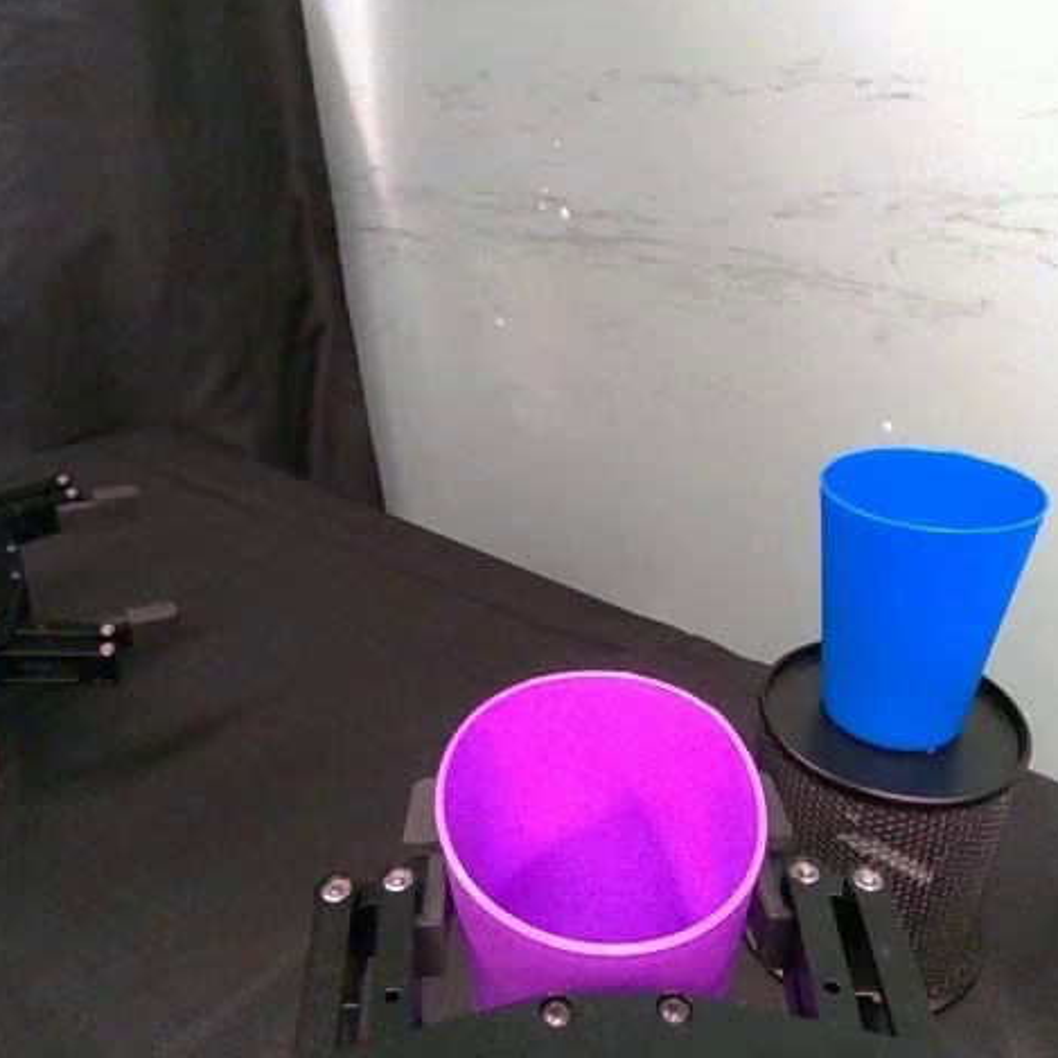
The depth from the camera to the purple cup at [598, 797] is 6.5 in.
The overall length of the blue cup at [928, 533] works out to 3.7 in.
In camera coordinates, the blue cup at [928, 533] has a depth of 9.4 in.
